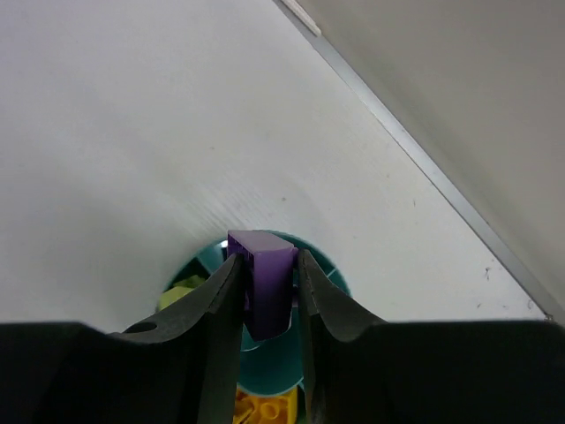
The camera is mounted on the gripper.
the spot at pixel (408,327) range from camera: 34 millimeters
the spot at pixel (436,66) depth estimate: 340 millimeters
the spot at pixel (247,164) camera distance: 351 millimeters
the spot at pixel (503,230) depth from viewpoint: 449 millimeters
depth at the spot at pixel (192,34): 347 millimeters
the spot at pixel (418,94) or the spot at pixel (165,168) nearer camera: The spot at pixel (165,168)
